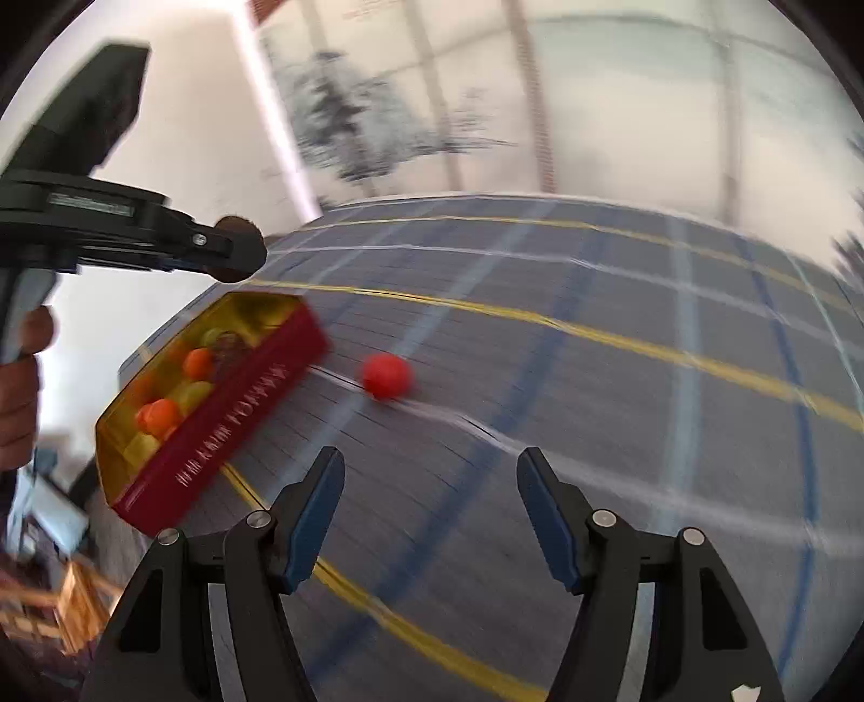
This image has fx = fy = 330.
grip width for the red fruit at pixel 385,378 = 0.031m
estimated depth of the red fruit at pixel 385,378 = 0.204m
